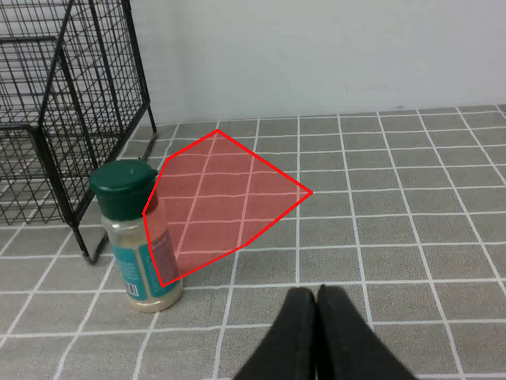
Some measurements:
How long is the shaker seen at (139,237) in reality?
108 mm
